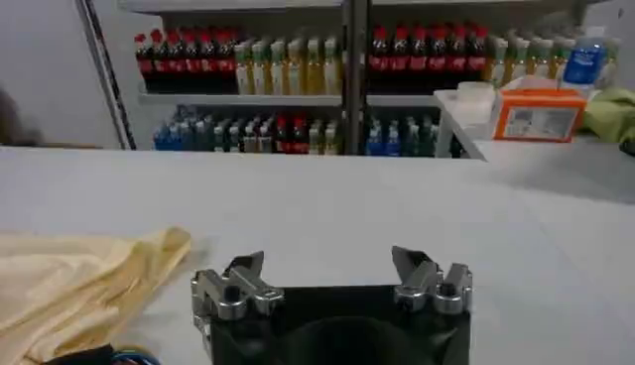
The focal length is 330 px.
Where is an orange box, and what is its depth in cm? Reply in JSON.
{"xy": [537, 114], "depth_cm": 65.2}
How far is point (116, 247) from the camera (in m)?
0.394
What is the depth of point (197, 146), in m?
1.502
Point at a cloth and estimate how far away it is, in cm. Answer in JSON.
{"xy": [609, 113], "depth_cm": 66.9}
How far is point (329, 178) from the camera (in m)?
0.553
